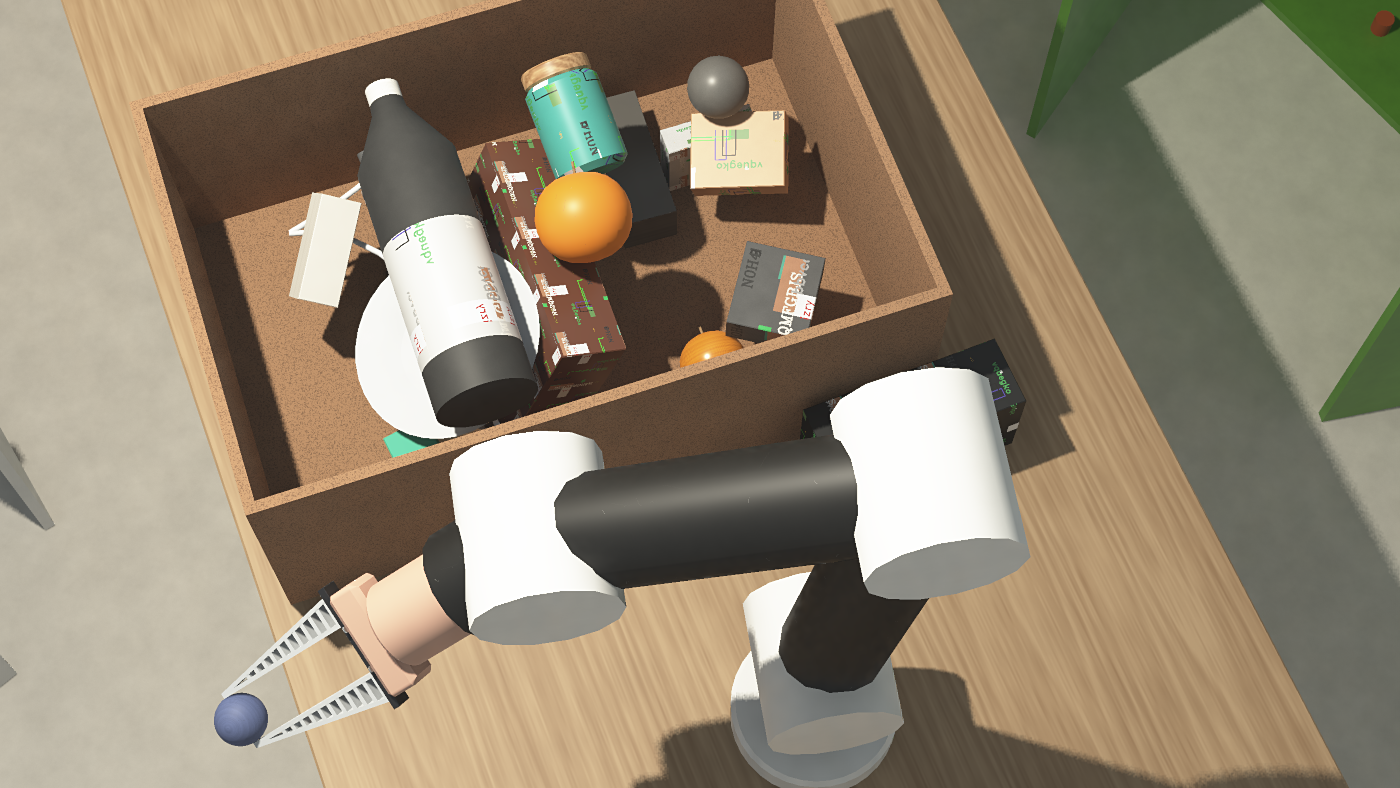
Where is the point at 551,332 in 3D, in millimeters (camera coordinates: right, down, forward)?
(-125, -52, 1883)

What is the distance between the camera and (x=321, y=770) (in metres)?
1.902

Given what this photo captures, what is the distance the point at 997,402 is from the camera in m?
1.938

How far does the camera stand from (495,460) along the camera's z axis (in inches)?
60.55

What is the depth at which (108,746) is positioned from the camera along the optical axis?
283.2 cm

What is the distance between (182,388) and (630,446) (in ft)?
4.280

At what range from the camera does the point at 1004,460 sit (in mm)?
1435

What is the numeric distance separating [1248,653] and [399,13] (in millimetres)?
1017

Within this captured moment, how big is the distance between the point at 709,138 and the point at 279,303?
16.85 inches

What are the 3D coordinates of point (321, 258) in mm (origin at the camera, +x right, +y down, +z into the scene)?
(-331, -118, 1951)

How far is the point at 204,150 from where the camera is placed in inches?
78.71

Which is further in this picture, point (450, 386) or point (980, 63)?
point (980, 63)

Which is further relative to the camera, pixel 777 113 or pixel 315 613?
pixel 777 113

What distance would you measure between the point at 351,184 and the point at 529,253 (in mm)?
297

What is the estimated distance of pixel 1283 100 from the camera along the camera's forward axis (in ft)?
10.590

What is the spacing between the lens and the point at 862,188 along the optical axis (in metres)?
1.993

